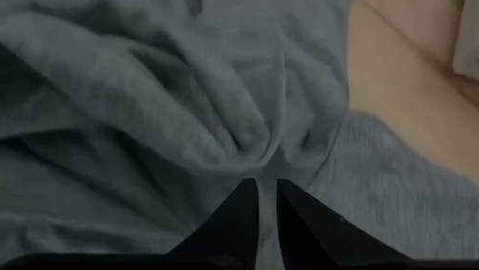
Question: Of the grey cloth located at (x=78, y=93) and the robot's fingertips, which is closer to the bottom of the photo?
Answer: the robot's fingertips

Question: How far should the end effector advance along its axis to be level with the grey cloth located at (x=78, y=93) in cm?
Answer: 4.5 cm

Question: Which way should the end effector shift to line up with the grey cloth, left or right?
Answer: left

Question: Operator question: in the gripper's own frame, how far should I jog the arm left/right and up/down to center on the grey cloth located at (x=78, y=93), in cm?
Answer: 8.6 cm to the left / 2.4 cm up

